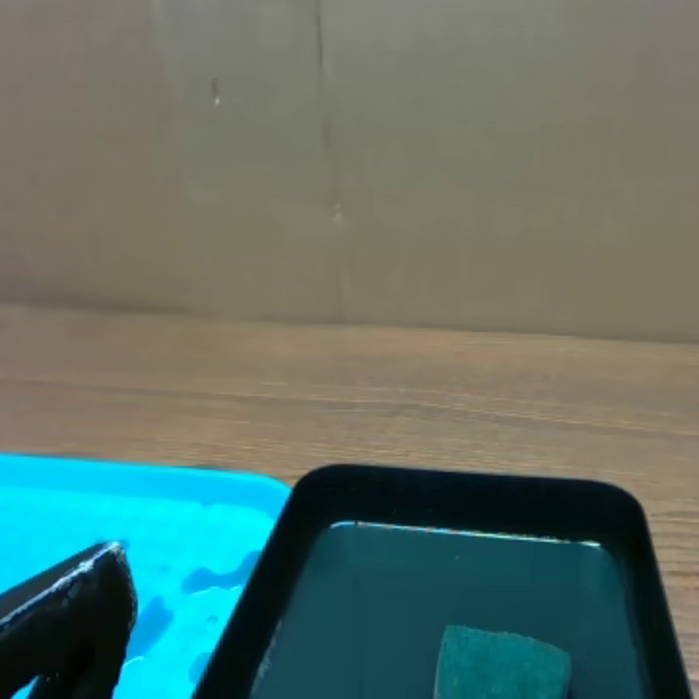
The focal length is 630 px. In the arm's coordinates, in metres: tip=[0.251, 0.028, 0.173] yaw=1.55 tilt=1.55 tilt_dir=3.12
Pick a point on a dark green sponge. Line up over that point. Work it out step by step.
Dark green sponge: at (499, 659)
Going straight down, the gripper lands: below the picture
Offset right in the picture: about 0.027 m
Offset up in the picture: about 0.107 m
Picture right, in the arm's axes = (cos(yaw), sin(yaw)) = (cos(1.55), sin(1.55)) = (0.021, 1.000)
Picture up, in the arm's axes = (-sin(yaw), cos(yaw)) = (-1.000, 0.021)
Move = offset right * picture right + offset up * picture up = 0.027 * (0.021, 1.000) + 0.107 * (-1.000, 0.021) = (-0.106, 0.029) m
Goal = tip + move = (0.251, 0.028) + (-0.106, 0.029) = (0.145, 0.057) m
Length of the move = sqrt((-0.106)^2 + 0.029^2) = 0.110 m
Lined up already (within 0.02 m)? 0.110 >= 0.02, so no
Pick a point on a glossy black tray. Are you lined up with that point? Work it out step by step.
Glossy black tray: at (457, 494)
Going straight down, the gripper lands: below the picture
Offset right in the picture: about 0.013 m
Offset up in the picture: about 0.215 m
Picture right, in the arm's axes = (cos(yaw), sin(yaw)) = (cos(1.55), sin(1.55)) = (0.021, 1.000)
Picture up, in the arm's axes = (-sin(yaw), cos(yaw)) = (-1.000, 0.021)
Move = offset right * picture right + offset up * picture up = 0.013 * (0.021, 1.000) + 0.215 * (-1.000, 0.021) = (-0.215, 0.018) m
Goal = tip + move = (0.251, 0.028) + (-0.215, 0.018) = (0.036, 0.046) m
Length of the move = sqrt((-0.215)^2 + 0.018^2) = 0.216 m
Lined up (within 0.02 m)? 0.216 >= 0.02, so no
